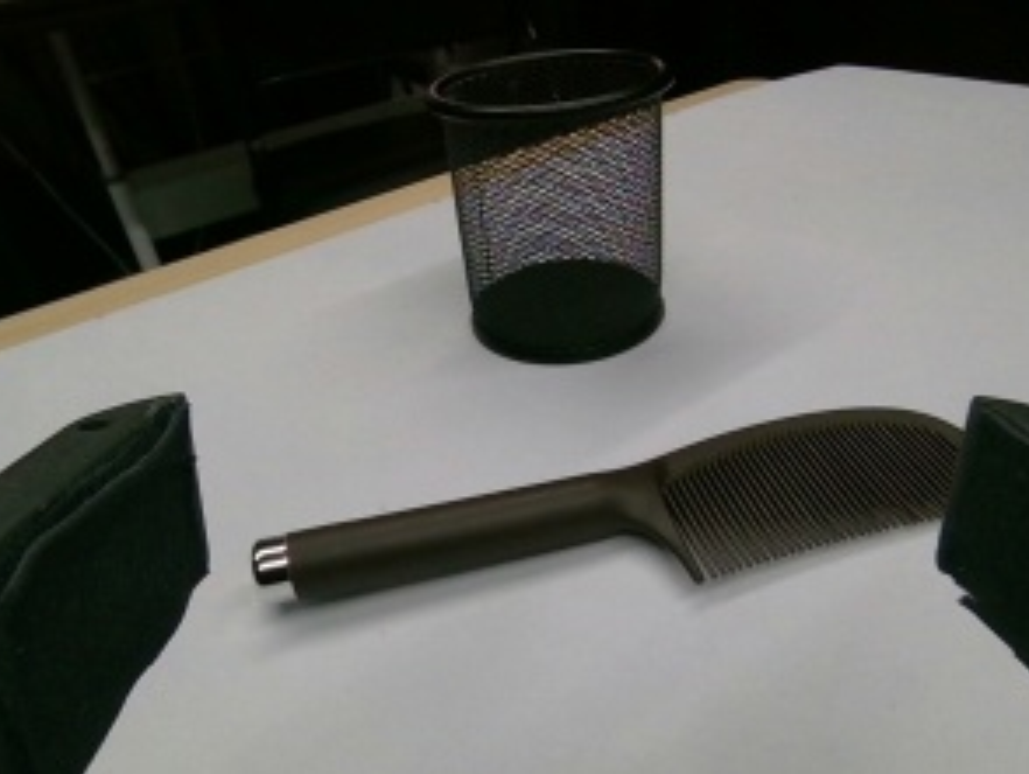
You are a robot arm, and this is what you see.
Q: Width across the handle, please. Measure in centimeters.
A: 1.9 centimeters.
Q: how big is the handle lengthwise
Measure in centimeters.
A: 10.3 centimeters.
